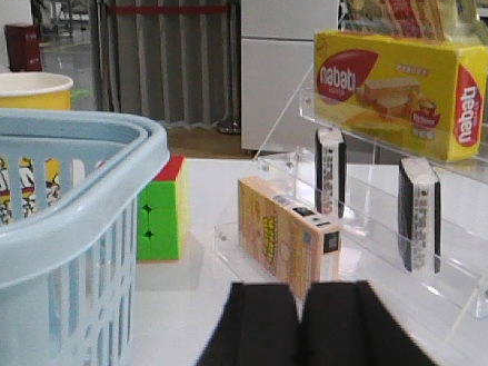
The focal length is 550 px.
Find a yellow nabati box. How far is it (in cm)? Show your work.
Location: (406, 92)
Endpoints: (392, 143), (403, 38)
Size in pixels = sqrt((403 - 392)^2 + (143 - 38)^2) = 106 px
Physical size ≈ 9.4 cm
Depth = focal length * physical size / size in pixels = 550 * 9.4 / 106 = 48.8 cm
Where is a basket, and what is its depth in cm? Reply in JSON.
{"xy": [35, 290], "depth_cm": 23.0}
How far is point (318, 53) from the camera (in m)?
0.57
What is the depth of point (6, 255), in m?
0.21
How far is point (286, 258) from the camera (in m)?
0.51
